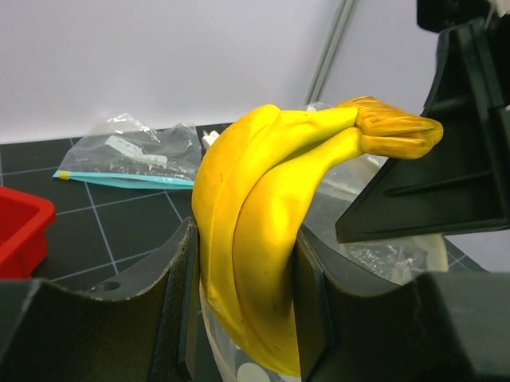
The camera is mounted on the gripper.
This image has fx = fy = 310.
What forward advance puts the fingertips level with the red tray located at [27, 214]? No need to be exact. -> 12 centimeters
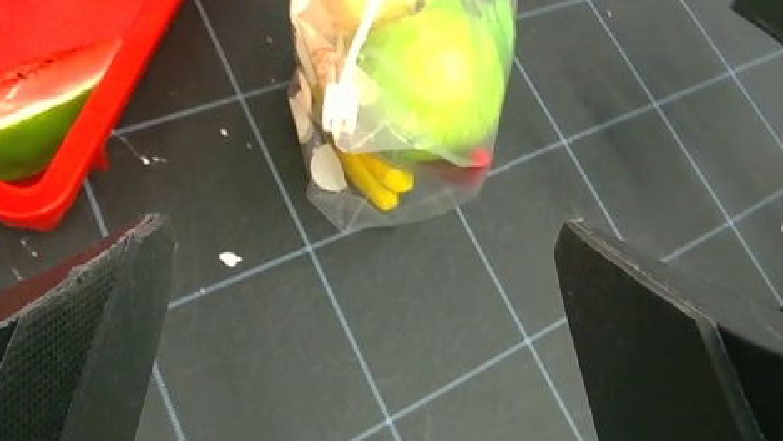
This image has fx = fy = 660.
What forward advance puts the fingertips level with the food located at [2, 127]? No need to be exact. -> 13 centimeters
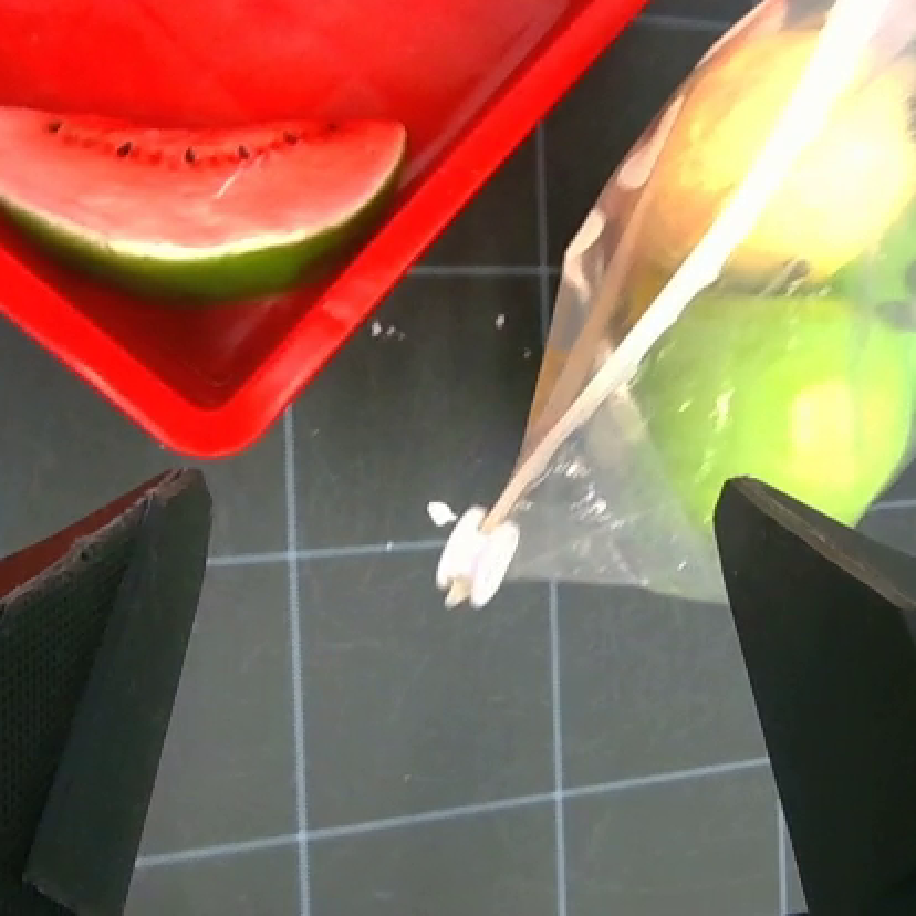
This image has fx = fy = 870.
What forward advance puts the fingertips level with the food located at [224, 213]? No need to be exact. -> 14 centimeters
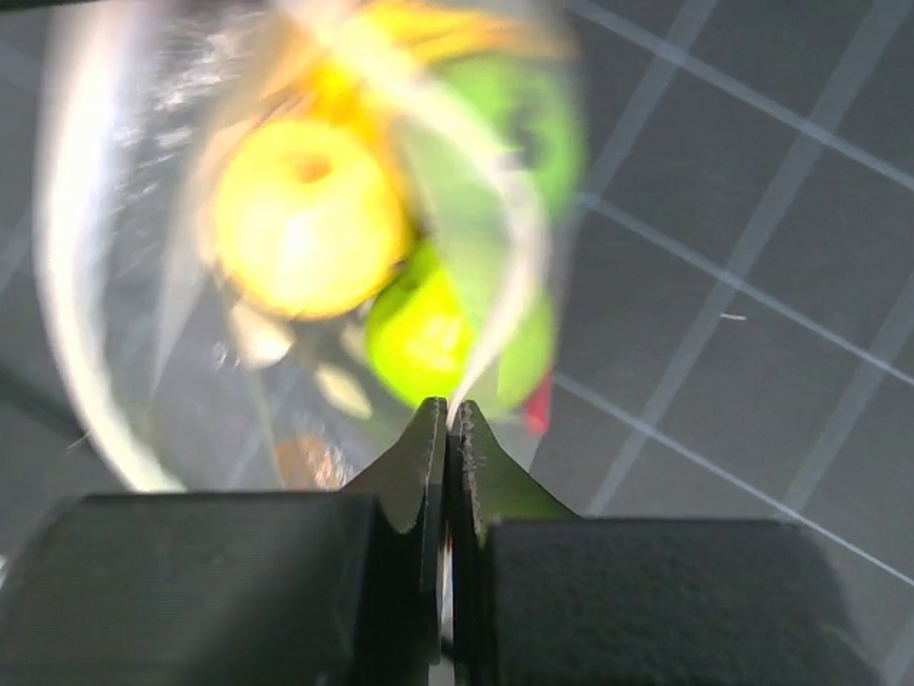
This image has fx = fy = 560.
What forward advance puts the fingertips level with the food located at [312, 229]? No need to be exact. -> 9 centimeters
